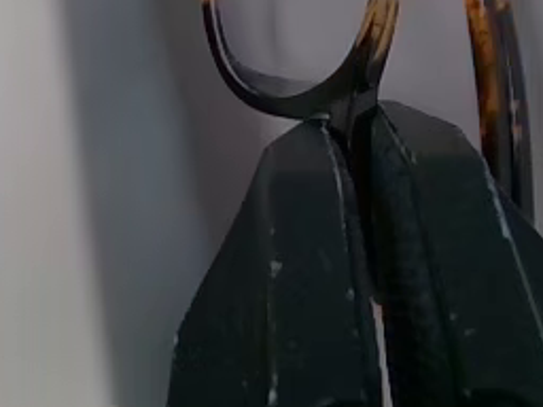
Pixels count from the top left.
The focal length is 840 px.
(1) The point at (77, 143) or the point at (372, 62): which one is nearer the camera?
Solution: point at (372, 62)
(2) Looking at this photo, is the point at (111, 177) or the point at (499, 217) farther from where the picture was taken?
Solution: point at (111, 177)
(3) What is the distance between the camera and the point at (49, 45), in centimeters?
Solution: 16.2
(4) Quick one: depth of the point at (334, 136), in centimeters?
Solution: 9.1
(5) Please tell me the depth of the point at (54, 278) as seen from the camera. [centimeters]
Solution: 15.0
